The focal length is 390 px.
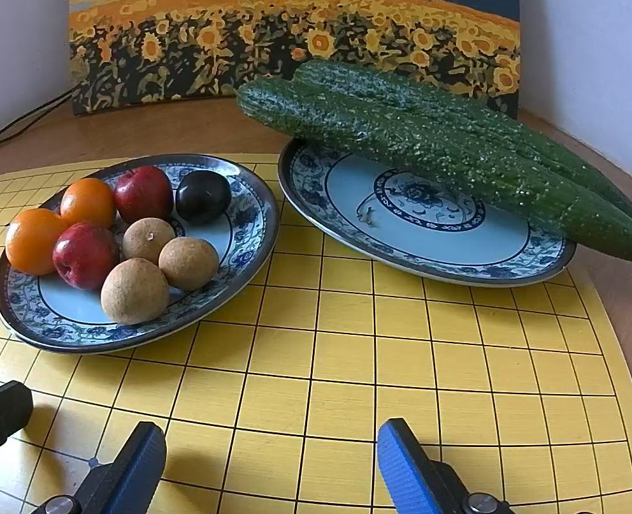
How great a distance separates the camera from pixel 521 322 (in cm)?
16.2

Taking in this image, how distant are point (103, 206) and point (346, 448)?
0.513 ft

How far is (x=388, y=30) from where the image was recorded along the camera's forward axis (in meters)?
0.35

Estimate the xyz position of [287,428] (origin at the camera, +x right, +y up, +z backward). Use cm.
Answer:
(-0.9, -5.6, -12.1)

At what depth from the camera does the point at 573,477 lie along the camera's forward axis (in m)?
0.11

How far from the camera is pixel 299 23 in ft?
1.13

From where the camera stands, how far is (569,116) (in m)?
0.39

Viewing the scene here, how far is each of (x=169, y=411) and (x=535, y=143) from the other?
0.23 meters

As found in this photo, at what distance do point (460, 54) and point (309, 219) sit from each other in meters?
0.31

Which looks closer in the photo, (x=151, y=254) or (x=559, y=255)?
(x=151, y=254)

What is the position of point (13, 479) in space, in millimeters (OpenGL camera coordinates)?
(-108, -75, -92)

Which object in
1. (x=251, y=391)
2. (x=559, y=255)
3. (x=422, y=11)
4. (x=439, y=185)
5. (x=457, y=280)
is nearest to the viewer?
(x=251, y=391)

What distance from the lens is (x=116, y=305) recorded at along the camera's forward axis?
0.13 metres

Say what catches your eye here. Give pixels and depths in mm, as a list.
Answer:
- blue-patterned plate (68,324): 141 mm
- dark plum (202,194): 183 mm

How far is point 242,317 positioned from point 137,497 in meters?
0.09

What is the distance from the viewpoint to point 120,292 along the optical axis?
13.3 cm

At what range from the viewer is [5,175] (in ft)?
0.87

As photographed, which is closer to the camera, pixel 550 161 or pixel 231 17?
pixel 550 161
